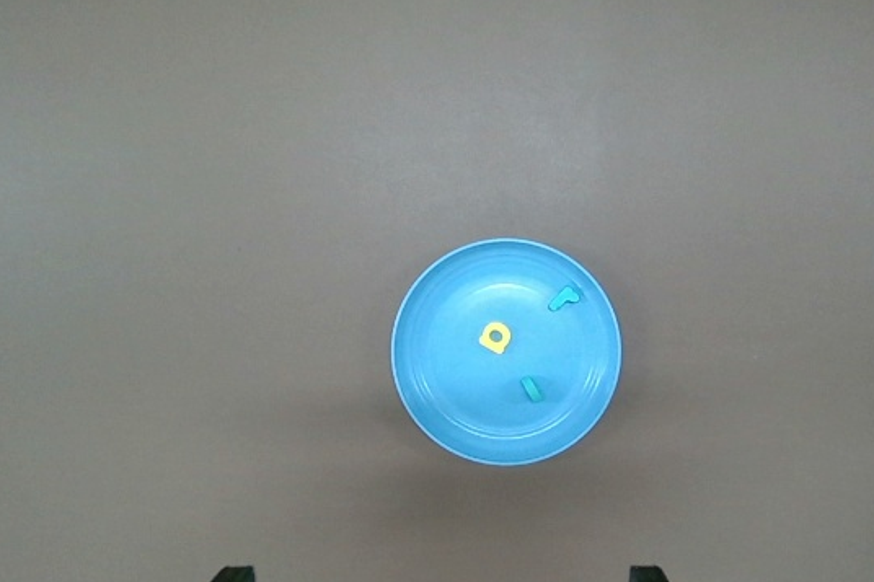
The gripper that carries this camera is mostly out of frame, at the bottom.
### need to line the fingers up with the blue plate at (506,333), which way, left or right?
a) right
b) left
a

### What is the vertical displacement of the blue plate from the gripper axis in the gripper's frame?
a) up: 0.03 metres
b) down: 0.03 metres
a

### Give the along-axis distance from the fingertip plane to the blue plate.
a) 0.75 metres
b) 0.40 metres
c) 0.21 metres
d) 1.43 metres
b

